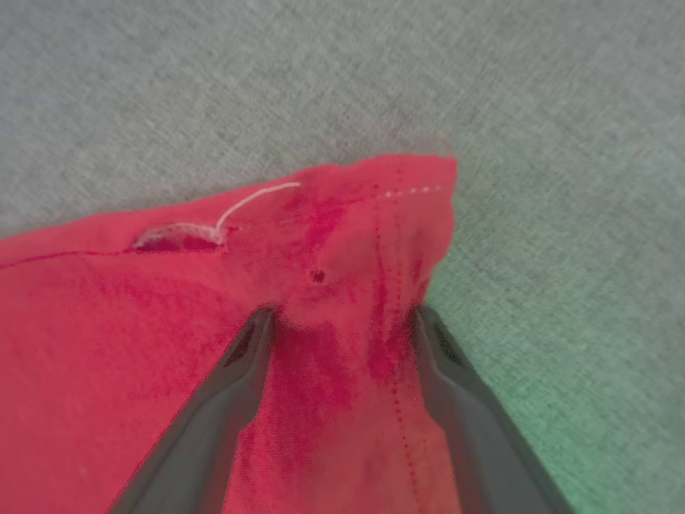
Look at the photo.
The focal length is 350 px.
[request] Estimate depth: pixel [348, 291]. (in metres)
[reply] 0.099 metres
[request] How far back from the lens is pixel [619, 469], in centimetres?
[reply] 9.8 centimetres
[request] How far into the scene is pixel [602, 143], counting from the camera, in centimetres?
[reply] 9.2 centimetres
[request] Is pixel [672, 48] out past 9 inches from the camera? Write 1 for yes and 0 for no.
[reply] 0
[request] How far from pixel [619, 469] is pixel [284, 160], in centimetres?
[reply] 12.9 centimetres
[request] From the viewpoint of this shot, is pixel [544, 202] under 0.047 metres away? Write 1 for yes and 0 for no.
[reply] 0
